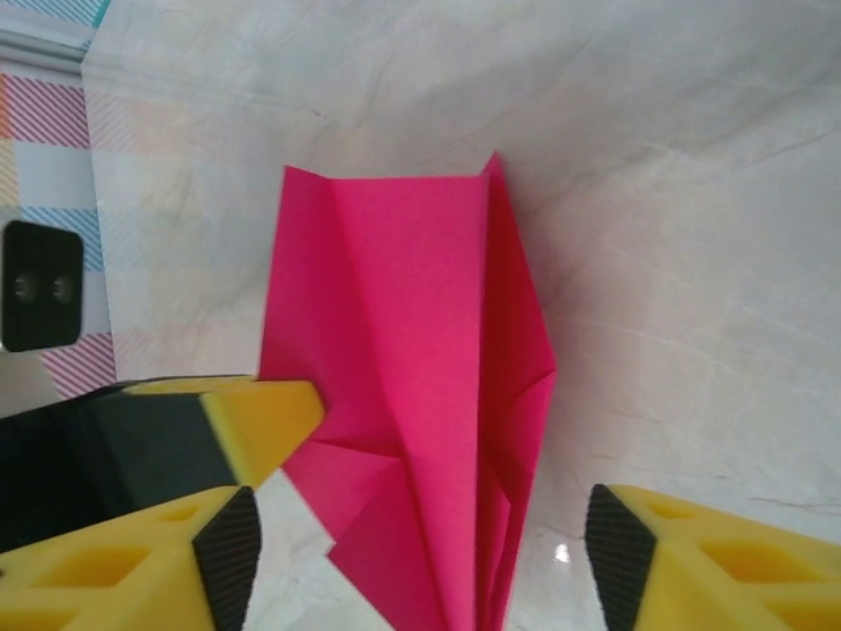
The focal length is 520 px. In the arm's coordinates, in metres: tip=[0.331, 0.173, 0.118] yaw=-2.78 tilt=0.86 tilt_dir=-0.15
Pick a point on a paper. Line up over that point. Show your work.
Paper: pixel (404, 308)
Where the gripper would land: (660, 402)
Offset right in the picture ≈ -0.068 m
Offset up in the picture ≈ 0.031 m
Picture right, in the arm's axes = (cos(yaw), sin(yaw)) = (cos(-2.78), sin(-2.78)) = (-0.935, -0.354)
Picture up, in the arm's axes = (-sin(yaw), cos(yaw)) = (0.354, -0.935)
Move = offset right * picture right + offset up * picture up = -0.068 * (-0.935, -0.354) + 0.031 * (0.354, -0.935) = (0.075, -0.005) m
New position = tip + move = (0.331, 0.173) + (0.075, -0.005) = (0.406, 0.168) m
Length of the move = sqrt(0.075^2 + (-0.005)^2) = 0.075 m
Lined up before moving (within 0.02 m)? 0.075 >= 0.02, so no
